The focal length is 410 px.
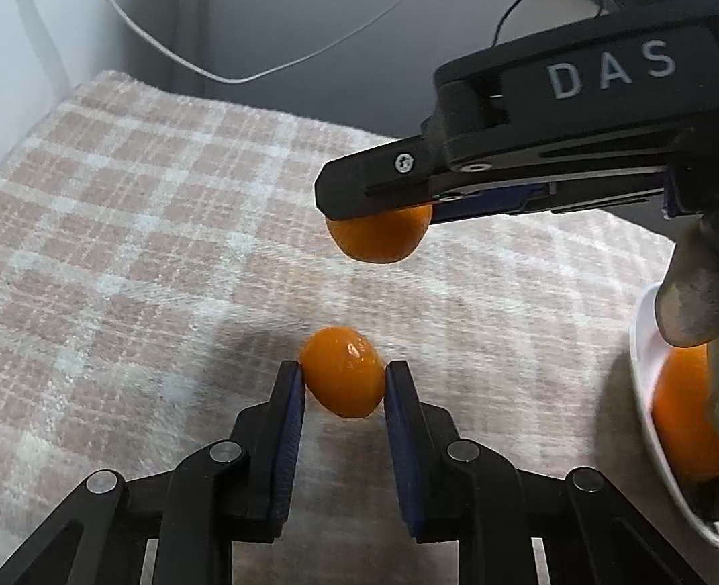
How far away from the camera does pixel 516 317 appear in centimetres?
20.5

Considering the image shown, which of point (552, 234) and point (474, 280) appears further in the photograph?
point (552, 234)

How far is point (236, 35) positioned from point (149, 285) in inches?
12.49

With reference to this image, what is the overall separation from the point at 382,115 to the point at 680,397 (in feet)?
1.214

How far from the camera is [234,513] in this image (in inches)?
2.62

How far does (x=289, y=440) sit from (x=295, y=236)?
4.86 inches

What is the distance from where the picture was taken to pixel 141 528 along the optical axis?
0.203 ft

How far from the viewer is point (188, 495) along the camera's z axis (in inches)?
2.53

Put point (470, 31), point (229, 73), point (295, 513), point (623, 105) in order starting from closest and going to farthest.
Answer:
1. point (623, 105)
2. point (295, 513)
3. point (470, 31)
4. point (229, 73)

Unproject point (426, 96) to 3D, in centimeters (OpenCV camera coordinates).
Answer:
(6.9, -19.6, 38.0)

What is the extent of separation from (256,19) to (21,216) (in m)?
0.298

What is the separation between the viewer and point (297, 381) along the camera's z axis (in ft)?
0.362

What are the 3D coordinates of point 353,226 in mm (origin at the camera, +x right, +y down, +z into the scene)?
(-2, -21, 128)

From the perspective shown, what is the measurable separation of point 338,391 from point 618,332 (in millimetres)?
202

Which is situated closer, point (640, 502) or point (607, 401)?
point (640, 502)

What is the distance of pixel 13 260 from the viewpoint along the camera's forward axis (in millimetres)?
138

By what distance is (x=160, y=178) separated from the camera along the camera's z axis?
19.3cm

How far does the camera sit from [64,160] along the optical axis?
179 mm

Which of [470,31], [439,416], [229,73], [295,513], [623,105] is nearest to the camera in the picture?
[623,105]

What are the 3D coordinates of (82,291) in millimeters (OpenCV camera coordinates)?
(-115, 1, 145)

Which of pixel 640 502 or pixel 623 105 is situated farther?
pixel 640 502

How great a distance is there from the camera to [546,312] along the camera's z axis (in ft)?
0.704

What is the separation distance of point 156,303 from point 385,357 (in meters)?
0.097
